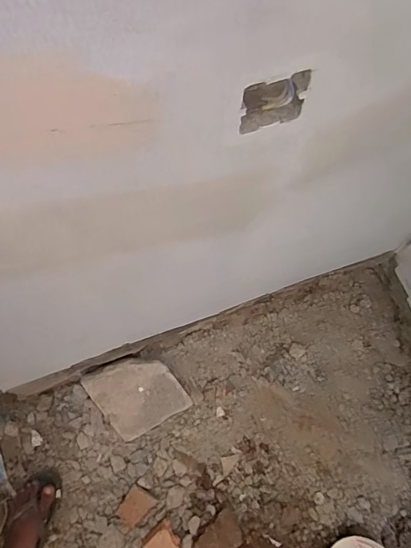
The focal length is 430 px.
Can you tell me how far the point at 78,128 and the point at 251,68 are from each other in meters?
0.148

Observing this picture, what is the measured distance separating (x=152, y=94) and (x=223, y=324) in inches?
36.35

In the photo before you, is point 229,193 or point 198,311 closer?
point 229,193

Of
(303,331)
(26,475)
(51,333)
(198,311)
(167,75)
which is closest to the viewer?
(167,75)

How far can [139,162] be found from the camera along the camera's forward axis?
0.406 metres

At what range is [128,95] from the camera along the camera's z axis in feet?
1.066

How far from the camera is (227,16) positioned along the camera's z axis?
29.2 centimetres

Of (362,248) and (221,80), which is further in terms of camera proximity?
(362,248)

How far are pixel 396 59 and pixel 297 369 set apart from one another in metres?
0.950

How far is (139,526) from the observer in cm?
103.6

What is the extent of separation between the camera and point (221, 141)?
424 mm

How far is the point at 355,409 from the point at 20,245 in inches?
40.46

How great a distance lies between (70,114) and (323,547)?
112.4 cm

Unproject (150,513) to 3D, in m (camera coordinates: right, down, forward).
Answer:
(-0.135, 0.590, 1.050)

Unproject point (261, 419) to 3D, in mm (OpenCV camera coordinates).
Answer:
(154, 398, 1165)

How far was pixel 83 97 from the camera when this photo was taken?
0.313 metres

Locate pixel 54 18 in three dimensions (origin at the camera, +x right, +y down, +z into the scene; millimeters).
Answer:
(-90, -153, 255)

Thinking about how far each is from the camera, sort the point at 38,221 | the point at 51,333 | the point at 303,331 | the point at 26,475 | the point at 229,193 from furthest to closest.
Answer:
the point at 303,331
the point at 26,475
the point at 51,333
the point at 229,193
the point at 38,221

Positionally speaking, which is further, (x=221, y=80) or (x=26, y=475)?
(x=26, y=475)

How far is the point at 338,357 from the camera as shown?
3.996 feet

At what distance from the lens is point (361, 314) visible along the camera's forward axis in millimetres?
1230

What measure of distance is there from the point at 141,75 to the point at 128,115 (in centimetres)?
4.1

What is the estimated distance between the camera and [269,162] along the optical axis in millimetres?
488
